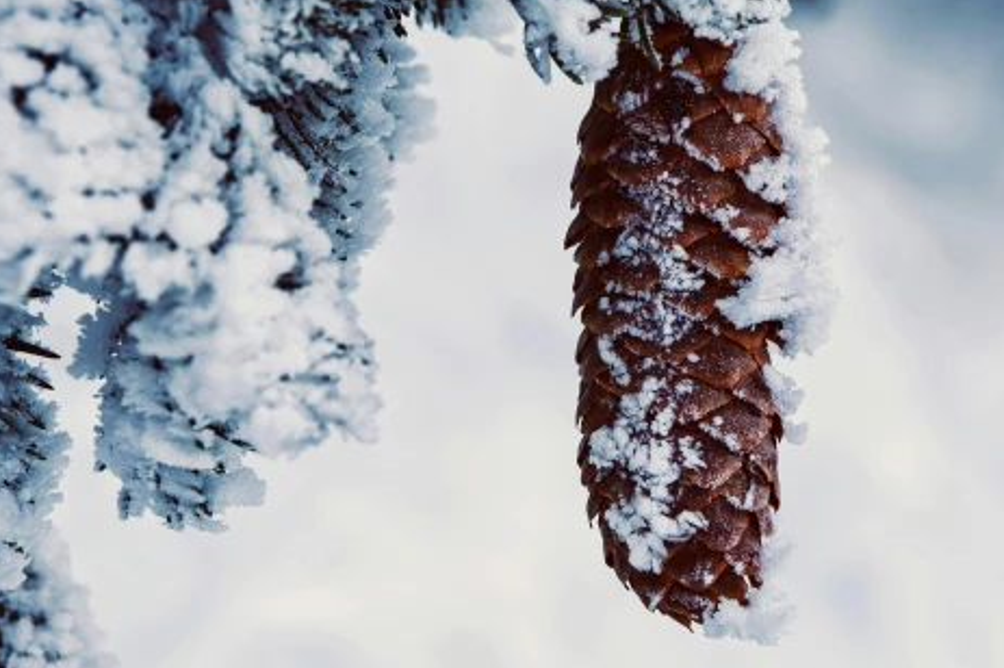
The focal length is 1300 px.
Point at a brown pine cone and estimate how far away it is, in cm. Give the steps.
Position in the image: (675, 326)
Edges: (666, 27), (688, 625)
Apparent size = √((688 − 666)² + (625 − 27)²) = 598 px
Actual size ≈ 12.2 cm
Depth = focal length × actual size ÷ apparent size = 1300 × 12.2 ÷ 598 = 26.5 cm
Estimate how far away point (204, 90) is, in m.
0.205
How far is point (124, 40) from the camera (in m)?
0.206
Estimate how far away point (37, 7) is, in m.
0.201
